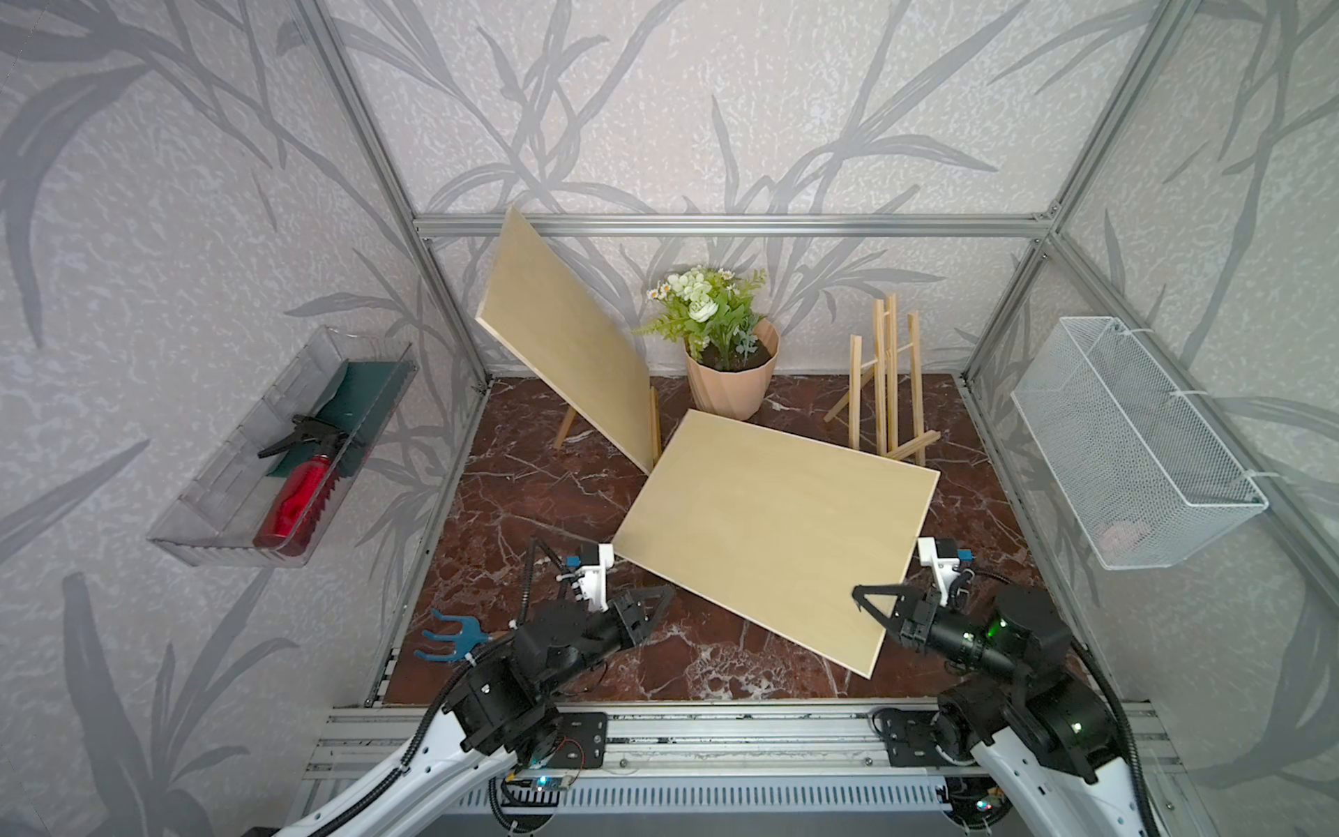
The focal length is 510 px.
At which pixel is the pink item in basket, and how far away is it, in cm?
(1116, 538), 72.7 cm
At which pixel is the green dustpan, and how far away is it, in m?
(354, 411), 0.726 m
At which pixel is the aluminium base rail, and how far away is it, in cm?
(664, 771), 73.3 cm
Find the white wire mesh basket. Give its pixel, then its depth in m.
(1163, 487), 0.616 m
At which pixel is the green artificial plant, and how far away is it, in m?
(716, 312), 0.932 m
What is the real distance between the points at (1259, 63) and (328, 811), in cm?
133.1
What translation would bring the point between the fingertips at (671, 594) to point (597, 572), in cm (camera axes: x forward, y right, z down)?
-4.6, -9.7, -4.6
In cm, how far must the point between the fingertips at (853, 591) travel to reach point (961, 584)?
13.1
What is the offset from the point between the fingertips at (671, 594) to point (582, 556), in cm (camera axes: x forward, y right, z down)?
-4.7, -11.7, -6.8
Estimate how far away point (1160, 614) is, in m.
0.769
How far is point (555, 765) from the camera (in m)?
0.725
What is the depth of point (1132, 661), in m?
0.819
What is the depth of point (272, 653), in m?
0.679
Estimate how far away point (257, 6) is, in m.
0.653
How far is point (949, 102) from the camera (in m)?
0.826
